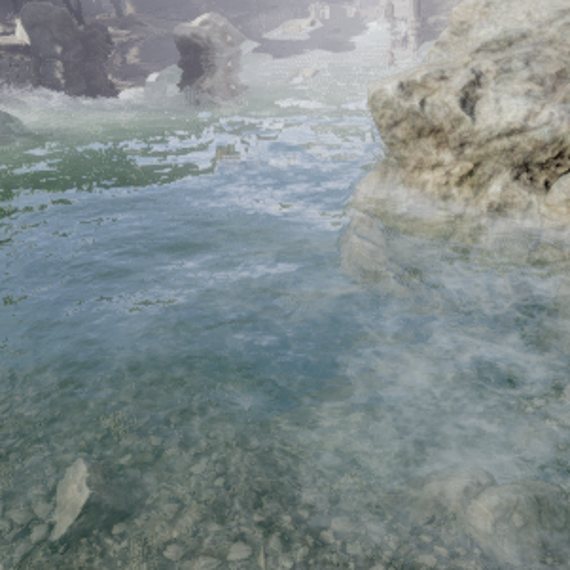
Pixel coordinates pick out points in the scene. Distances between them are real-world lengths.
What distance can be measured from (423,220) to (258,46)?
3151 centimetres

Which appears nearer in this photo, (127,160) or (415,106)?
(415,106)

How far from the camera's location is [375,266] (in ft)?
31.9

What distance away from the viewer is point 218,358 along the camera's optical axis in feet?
28.9

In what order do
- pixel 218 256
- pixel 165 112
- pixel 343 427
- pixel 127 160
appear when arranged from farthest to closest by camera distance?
pixel 165 112, pixel 127 160, pixel 218 256, pixel 343 427

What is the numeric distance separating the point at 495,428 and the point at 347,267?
4370 millimetres

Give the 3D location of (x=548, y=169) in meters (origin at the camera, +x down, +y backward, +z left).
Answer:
(-1.88, -9.84, -4.14)

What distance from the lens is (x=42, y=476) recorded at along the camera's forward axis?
21.5ft

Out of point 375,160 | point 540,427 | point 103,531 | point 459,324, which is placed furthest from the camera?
point 375,160

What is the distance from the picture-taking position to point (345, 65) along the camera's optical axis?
3401cm

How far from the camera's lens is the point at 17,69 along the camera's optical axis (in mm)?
31177

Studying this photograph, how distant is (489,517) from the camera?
590 centimetres

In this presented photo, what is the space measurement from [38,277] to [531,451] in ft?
28.1

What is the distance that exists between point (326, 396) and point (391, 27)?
45.2 metres

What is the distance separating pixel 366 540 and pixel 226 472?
5.04 ft

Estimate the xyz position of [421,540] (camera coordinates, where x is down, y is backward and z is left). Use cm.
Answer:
(231, -599, -122)

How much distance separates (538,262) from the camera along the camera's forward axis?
32.5 ft

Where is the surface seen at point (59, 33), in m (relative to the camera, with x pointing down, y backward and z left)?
(-15.05, -33.77, 13.47)

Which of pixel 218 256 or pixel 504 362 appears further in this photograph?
pixel 218 256

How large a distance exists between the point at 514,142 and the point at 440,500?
5911 mm

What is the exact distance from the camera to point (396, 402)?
8.72 meters

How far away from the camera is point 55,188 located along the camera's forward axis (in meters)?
16.3

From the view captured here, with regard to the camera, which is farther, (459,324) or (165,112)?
(165,112)
